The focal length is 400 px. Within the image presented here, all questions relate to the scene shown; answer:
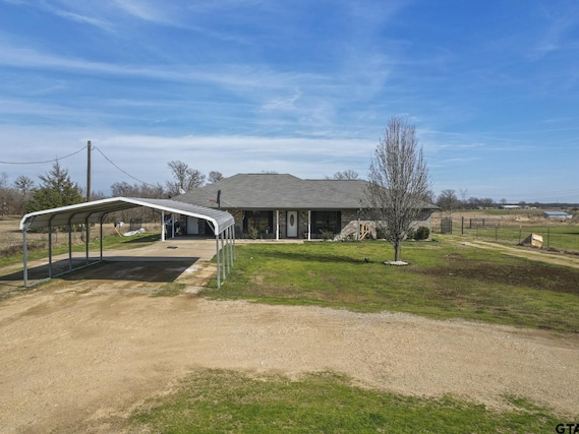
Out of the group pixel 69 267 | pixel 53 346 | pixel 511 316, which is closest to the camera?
pixel 53 346

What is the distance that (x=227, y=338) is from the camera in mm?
7425

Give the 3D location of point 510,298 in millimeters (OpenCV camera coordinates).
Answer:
(6210, 2294, 11224)

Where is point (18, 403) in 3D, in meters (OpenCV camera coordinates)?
(-3.39, 2.33, 4.90)

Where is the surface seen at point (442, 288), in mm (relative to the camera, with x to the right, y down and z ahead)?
(4830, 2260, 12602)

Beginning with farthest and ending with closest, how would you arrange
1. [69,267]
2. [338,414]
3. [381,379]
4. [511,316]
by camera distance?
[69,267]
[511,316]
[381,379]
[338,414]

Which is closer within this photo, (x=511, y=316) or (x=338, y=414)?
(x=338, y=414)

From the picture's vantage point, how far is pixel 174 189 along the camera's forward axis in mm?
63800

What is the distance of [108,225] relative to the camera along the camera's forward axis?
43712 millimetres

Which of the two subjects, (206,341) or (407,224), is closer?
(206,341)

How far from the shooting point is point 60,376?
567 centimetres

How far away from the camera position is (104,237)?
29.9 m

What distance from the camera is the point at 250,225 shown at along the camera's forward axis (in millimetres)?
28119

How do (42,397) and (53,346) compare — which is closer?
(42,397)

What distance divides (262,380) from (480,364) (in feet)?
11.4

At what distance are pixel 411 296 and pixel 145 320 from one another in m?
7.28

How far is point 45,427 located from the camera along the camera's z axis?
171 inches

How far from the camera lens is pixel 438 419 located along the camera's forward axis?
453 centimetres

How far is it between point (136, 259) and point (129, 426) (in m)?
14.5

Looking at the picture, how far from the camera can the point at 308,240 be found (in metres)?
27.0

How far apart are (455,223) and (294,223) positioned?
3380cm

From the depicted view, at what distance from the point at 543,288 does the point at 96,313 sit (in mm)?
13029

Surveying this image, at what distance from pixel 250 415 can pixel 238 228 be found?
23.6 meters
